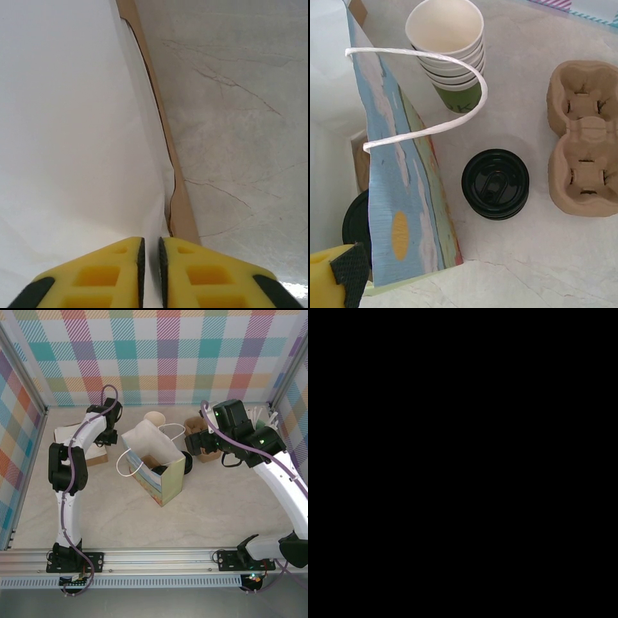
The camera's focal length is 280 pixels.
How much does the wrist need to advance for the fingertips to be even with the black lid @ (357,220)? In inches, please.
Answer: 6.4
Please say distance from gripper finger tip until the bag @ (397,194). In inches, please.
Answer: 4.6
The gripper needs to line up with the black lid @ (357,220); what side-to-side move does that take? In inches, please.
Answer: 6.0 left
